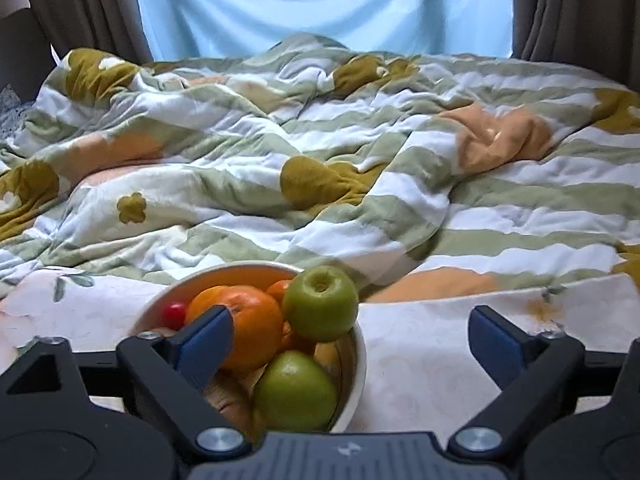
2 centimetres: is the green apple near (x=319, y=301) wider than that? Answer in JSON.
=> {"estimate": true}
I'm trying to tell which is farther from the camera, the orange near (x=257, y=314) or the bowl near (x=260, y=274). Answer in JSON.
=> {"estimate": "bowl"}
